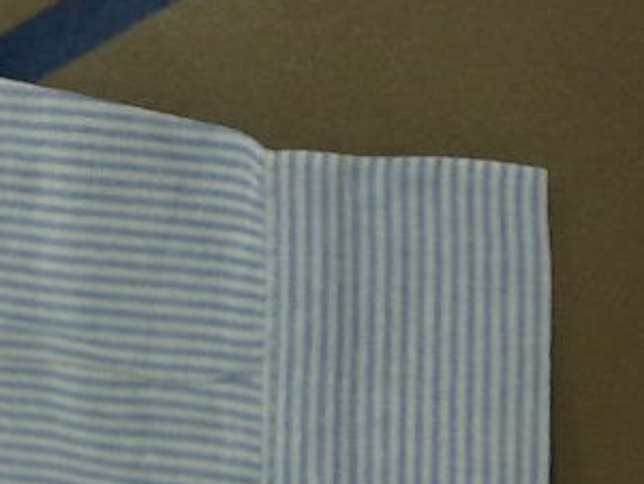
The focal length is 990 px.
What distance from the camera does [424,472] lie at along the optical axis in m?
0.16

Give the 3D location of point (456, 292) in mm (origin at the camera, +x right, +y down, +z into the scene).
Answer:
(21, 8, 157)

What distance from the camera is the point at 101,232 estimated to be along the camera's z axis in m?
0.16

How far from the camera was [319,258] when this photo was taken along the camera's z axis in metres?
0.16

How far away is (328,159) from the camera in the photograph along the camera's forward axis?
0.16 m

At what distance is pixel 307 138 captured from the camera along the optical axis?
16.4 cm

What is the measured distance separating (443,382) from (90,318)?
58 millimetres

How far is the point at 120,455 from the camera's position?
16.3 cm

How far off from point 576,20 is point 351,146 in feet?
0.14

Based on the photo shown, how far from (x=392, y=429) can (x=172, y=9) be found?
0.08m

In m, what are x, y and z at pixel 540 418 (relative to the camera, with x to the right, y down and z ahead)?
(0.034, 0.027, 0.158)

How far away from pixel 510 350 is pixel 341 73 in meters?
0.05

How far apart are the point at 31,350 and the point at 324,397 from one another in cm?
5.0

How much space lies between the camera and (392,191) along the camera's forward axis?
0.516 ft

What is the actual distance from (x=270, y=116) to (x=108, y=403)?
54mm

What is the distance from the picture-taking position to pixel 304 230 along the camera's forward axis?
6.21 inches

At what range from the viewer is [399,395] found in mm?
158

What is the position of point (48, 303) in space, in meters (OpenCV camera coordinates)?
(-0.045, 0.010, 0.164)
